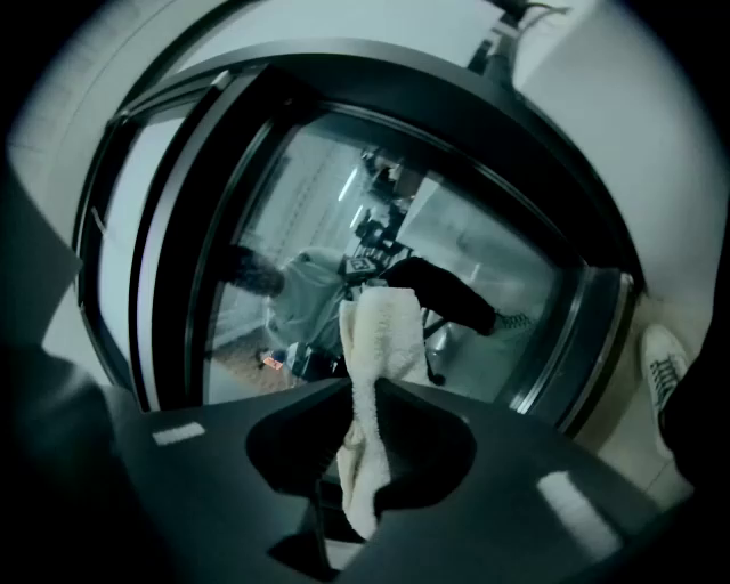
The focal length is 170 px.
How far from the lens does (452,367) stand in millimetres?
842

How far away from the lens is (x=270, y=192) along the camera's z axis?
2.38 meters

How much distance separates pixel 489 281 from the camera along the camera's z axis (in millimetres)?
837

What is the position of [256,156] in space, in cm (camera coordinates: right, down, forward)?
(-21.3, -26.3, 25.0)

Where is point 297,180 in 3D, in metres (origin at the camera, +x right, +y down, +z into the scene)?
(-1.286, -2.084, 2.773)

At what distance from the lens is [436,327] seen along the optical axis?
1.01m

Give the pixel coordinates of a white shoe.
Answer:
[660,366]

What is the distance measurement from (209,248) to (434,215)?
0.59m

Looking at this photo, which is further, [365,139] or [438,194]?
[438,194]

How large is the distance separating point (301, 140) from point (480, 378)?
12.434 ft

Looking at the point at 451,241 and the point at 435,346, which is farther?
the point at 435,346

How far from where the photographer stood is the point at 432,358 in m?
1.05

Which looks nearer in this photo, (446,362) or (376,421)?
(376,421)

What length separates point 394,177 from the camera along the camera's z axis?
4.180ft

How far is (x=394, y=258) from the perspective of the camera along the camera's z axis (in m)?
3.04

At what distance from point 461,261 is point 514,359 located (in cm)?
51.9

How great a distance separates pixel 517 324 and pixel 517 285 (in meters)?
0.26

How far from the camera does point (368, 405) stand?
93 mm
